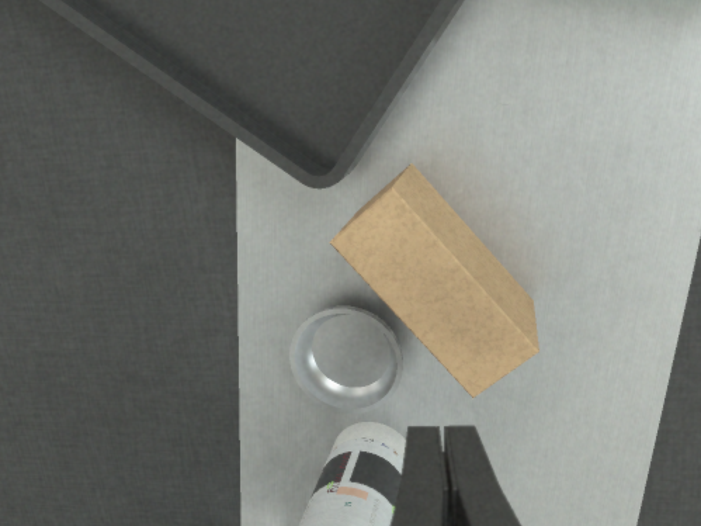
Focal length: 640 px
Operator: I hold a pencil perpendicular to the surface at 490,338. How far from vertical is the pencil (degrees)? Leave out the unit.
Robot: 0
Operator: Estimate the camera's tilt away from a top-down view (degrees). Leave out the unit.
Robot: 23
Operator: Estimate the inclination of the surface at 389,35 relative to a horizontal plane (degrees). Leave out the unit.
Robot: 0
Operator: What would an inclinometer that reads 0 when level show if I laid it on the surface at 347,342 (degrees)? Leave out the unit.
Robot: 0
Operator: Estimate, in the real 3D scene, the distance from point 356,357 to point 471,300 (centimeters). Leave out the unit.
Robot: 10
